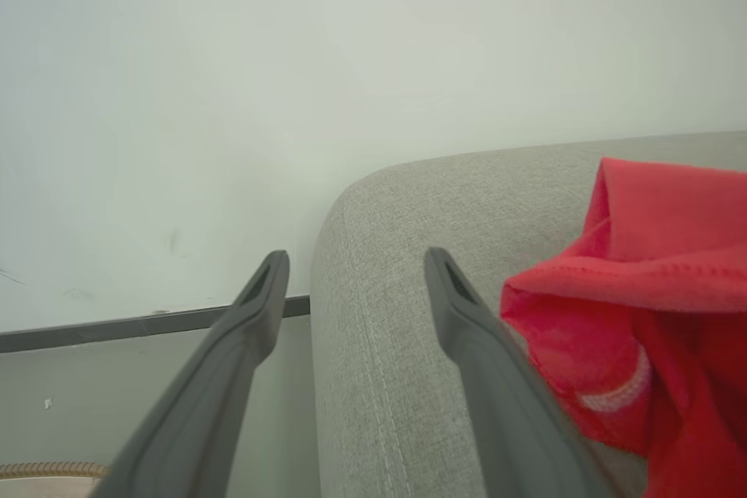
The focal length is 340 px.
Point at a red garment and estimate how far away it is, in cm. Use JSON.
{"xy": [659, 388], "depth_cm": 10.1}
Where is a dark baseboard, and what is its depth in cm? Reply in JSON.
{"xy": [186, 320], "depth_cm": 57.5}
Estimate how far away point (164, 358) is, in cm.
55.0
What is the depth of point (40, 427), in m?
0.468
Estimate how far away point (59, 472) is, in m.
0.290
